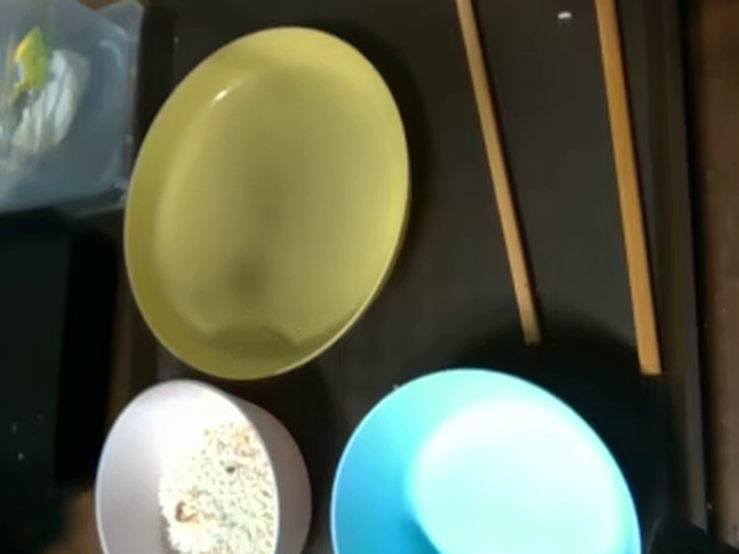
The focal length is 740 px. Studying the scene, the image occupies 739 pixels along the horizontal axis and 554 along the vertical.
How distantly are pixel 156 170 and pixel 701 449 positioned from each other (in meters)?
0.31

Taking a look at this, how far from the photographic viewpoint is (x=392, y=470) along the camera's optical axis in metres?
0.32

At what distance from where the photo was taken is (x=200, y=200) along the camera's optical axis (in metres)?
0.42

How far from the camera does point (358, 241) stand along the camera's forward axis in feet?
1.21

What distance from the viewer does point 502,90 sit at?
34.5 centimetres

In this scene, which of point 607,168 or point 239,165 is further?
point 239,165

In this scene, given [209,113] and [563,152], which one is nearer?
[563,152]

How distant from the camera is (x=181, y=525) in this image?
38.4 centimetres

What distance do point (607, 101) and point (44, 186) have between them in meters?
0.32

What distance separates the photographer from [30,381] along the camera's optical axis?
48.0 centimetres

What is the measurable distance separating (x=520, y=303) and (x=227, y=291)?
0.16 m

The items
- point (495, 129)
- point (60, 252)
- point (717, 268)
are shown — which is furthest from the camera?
point (60, 252)

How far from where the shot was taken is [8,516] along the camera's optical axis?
0.26 meters

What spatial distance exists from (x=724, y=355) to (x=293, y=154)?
22.4 cm

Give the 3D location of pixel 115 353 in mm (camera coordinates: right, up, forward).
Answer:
(-157, -47, 444)

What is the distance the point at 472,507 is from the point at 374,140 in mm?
179

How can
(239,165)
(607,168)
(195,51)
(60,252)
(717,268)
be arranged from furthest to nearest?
(60,252)
(195,51)
(239,165)
(607,168)
(717,268)

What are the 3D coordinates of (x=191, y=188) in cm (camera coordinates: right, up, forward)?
(-10.5, 5.1, 43.1)

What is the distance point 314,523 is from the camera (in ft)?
1.18

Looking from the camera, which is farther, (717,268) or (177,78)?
(177,78)

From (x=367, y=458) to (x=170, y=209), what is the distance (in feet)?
0.68

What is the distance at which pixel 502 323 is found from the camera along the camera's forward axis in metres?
0.33

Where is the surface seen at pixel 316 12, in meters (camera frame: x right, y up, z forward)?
(-0.029, 0.141, 0.405)
